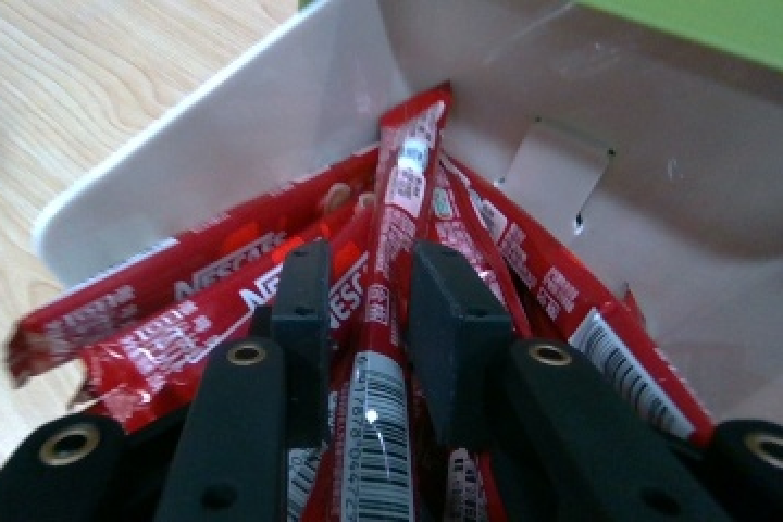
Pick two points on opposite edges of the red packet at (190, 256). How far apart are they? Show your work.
Actual span ≈ 1.5 cm
Edge pixels: (178, 233), (205, 285)
Span in the image = √((205 - 178)² + (285 - 233)²) = 59 px
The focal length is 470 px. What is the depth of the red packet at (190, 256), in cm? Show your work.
Depth = focal length × actual span / span in the image = 470 × 1.5 / 59 = 11.9 cm
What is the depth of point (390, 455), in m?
0.08
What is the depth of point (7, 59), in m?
0.31
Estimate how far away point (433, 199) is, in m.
0.13
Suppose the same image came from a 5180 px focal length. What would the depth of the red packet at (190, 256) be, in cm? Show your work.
Depth = focal length × actual span / span in the image = 5180 × 1.5 / 59 = 131.7 cm
